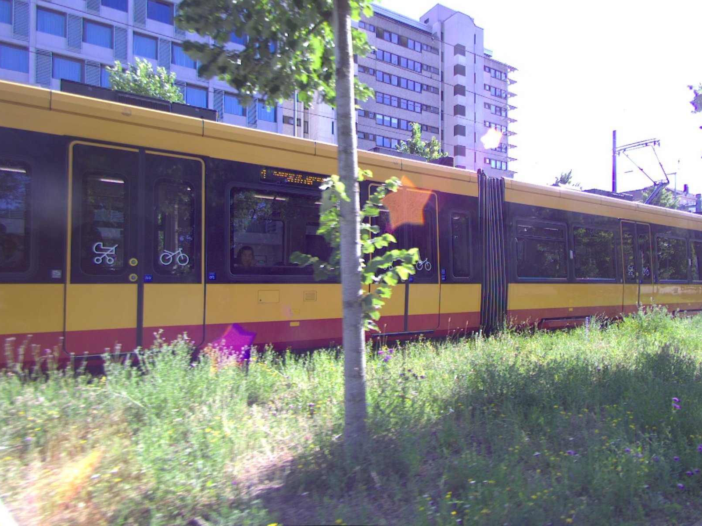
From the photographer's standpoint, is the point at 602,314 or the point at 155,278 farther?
the point at 602,314

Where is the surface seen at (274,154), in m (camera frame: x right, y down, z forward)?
(-1.10, -1.50, 6.18)

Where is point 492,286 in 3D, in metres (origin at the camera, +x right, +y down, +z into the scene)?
(2.77, 0.45, 8.55)

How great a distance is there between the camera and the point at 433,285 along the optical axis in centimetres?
770

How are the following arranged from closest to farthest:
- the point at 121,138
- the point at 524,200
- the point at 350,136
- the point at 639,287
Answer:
the point at 350,136
the point at 121,138
the point at 524,200
the point at 639,287

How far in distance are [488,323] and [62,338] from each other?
7051 millimetres

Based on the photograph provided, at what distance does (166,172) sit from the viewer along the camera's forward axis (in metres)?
5.33

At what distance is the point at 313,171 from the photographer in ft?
21.2

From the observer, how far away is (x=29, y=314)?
449 cm

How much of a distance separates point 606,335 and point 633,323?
2377 millimetres

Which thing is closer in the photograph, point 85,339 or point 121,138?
point 85,339

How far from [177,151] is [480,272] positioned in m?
5.69

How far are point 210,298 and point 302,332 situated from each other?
145cm

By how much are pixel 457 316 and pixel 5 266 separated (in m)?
6.88

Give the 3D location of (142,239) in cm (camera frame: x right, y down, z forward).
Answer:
(-252, -27, 516)

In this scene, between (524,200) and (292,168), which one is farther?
(524,200)

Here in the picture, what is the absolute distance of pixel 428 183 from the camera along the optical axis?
25.4ft

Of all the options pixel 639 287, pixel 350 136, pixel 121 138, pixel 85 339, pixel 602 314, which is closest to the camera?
pixel 350 136

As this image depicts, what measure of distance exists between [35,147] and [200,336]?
2731mm

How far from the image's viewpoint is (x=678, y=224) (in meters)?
13.2

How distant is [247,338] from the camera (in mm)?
5806

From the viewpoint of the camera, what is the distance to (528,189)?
933cm

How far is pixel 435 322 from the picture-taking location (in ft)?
25.3
